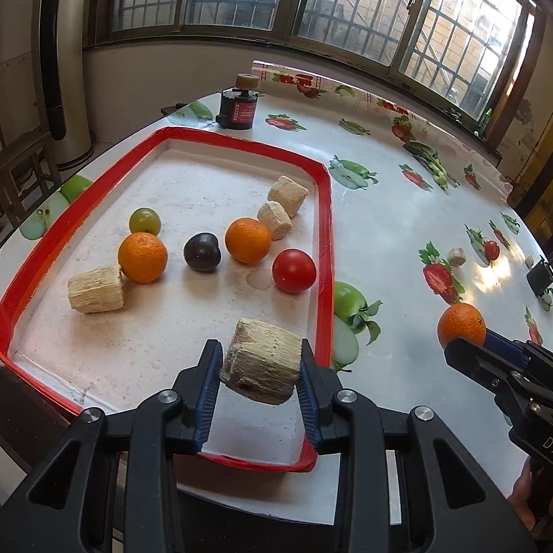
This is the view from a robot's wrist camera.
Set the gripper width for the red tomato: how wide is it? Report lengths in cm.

3.2 cm

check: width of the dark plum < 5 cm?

yes

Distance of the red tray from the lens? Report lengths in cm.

19.8 cm

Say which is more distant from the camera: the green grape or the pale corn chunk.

the green grape

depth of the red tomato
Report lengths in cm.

17.9 cm

